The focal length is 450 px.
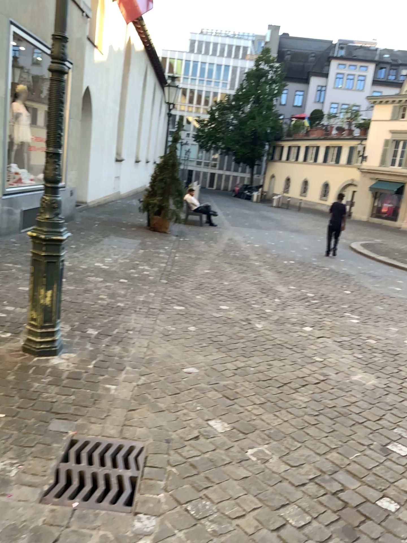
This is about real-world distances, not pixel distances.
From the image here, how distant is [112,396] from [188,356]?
0.93 metres

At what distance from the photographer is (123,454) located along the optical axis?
214 cm

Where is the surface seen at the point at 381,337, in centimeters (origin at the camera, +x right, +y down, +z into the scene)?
(186, 75, 473)

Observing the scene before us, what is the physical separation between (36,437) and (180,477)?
0.71 m

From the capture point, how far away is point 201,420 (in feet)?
8.37

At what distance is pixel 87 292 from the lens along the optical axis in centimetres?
481

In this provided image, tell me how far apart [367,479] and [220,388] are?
3.51 ft

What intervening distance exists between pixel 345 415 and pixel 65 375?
5.81 feet

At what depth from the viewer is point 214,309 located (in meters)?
4.91

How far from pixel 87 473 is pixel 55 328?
162 cm

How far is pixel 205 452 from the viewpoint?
2.24m

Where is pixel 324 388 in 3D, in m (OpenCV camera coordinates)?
(0.87, 0.87, 3.24)

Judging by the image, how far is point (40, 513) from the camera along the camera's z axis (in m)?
1.70

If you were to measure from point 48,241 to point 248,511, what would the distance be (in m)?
2.00

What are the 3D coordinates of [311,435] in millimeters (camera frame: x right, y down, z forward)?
(615, 955, 2564)

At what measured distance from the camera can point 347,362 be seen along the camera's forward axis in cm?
384

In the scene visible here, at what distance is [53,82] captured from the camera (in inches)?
113

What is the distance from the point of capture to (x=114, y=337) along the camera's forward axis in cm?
365
